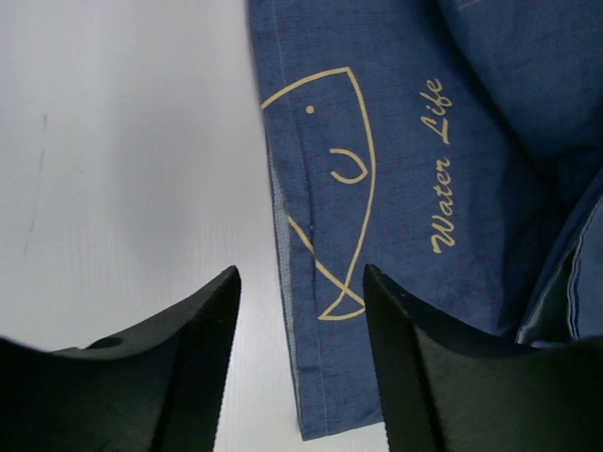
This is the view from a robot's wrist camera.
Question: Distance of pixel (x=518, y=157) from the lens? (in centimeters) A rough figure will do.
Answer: 34 centimeters

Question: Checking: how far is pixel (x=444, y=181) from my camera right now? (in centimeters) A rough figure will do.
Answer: 33 centimeters

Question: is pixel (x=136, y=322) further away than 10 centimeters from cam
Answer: yes

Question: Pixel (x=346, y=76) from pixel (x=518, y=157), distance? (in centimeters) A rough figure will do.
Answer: 19 centimeters

